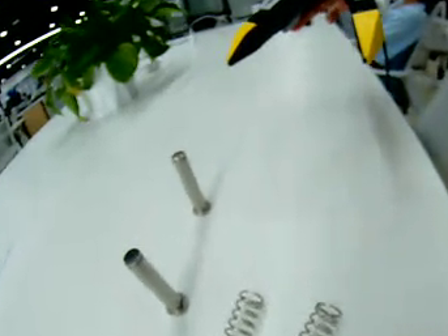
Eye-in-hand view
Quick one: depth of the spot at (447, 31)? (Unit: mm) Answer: ~1346 mm.
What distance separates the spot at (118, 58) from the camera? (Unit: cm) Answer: ~54.4 cm.
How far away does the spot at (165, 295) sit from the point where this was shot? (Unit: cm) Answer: ~15.6 cm.
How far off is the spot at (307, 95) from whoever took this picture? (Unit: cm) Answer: ~38.1 cm.
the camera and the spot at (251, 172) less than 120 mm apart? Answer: No.
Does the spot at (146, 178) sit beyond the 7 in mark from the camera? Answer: Yes.
